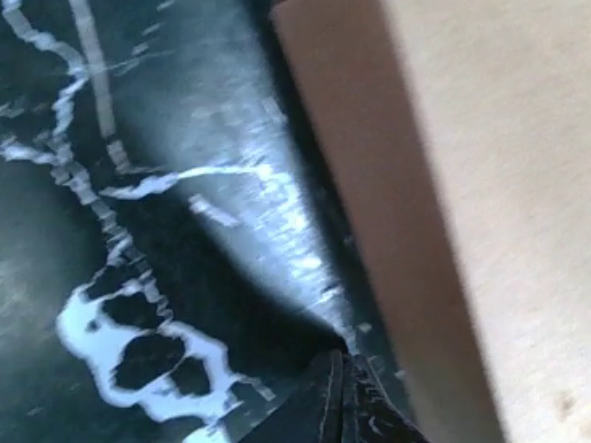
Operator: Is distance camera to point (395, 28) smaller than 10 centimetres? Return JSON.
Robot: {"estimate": true}
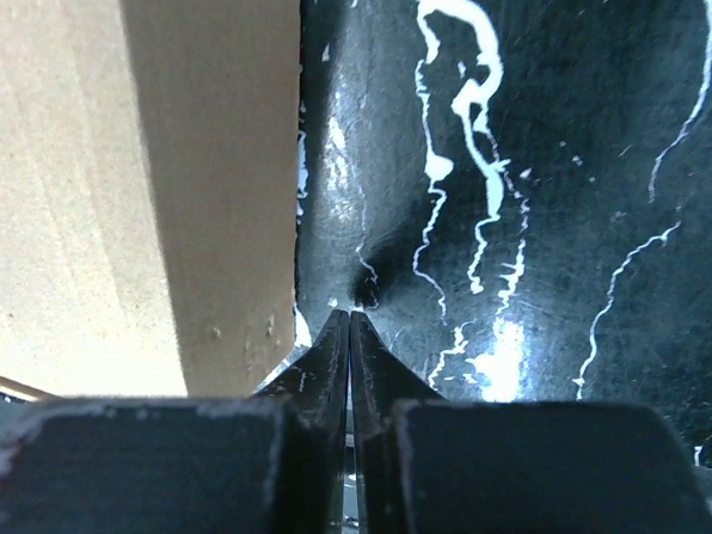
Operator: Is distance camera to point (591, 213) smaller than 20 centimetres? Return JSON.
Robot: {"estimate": true}
